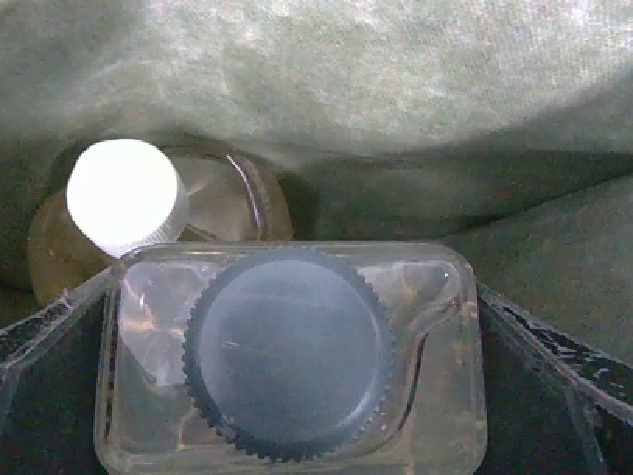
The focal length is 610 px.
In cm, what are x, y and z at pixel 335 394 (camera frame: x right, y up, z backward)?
(0.3, -2.4, -9.3)

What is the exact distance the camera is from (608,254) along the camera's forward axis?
0.181 m

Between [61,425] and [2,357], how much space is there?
0.017 metres

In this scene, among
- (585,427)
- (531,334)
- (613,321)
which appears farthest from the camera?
(613,321)

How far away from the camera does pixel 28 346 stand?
0.303 ft

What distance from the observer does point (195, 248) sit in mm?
116

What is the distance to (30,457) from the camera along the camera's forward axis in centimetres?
8.8

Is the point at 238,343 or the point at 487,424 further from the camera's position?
the point at 487,424

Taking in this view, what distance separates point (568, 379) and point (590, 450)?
0.034 ft

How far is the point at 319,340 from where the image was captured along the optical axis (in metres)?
0.095

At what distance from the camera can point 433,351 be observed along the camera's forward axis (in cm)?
11.3

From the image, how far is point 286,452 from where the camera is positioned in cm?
9.3

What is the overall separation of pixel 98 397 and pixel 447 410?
6.4 centimetres

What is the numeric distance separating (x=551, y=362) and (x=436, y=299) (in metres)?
0.027

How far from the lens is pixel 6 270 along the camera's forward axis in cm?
23.0

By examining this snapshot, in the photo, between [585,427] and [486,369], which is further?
[486,369]

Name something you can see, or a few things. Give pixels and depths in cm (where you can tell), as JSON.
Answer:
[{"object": "black cap", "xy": [288, 357], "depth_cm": 9.4}, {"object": "bag", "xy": [319, 84]}, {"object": "white cap", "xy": [123, 197]}]

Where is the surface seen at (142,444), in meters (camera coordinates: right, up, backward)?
(-0.031, -0.037, -0.110)
